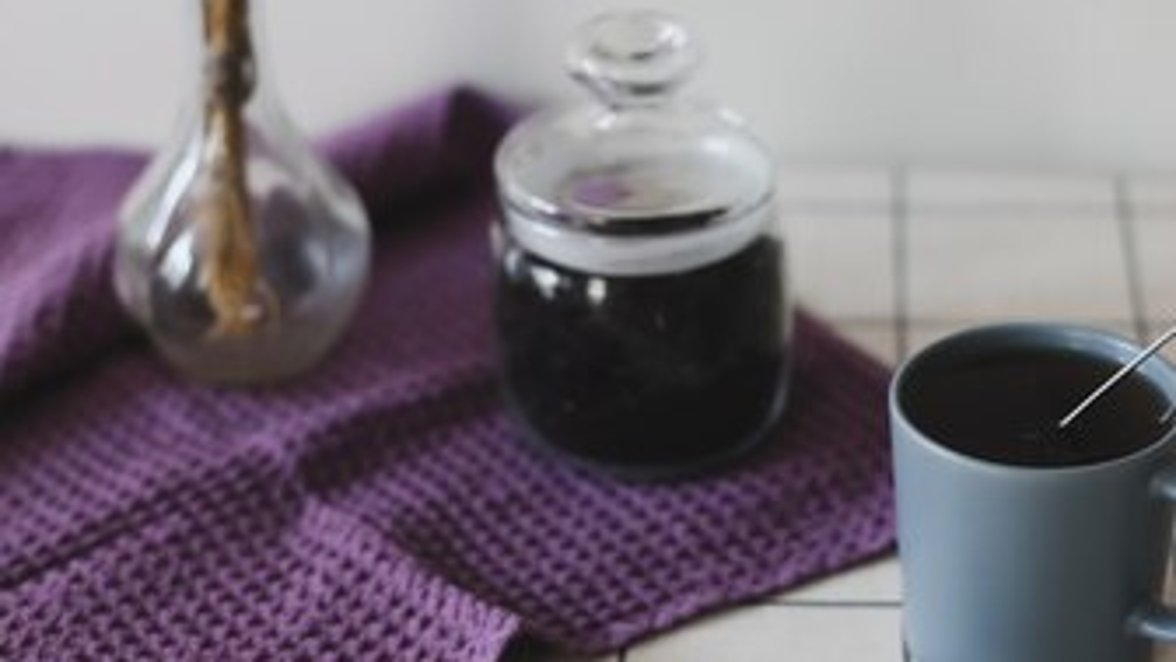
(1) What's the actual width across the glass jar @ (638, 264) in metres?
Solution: Close to 0.1 metres.
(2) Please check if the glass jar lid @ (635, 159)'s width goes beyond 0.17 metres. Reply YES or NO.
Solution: NO
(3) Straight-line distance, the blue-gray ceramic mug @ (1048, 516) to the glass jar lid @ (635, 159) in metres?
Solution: Around 0.2 metres, point to point.
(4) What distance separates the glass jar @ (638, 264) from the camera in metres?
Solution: It's 1.3 metres away.
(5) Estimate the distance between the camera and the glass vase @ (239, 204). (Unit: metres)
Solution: It's roughly 1.3 metres from the lens.
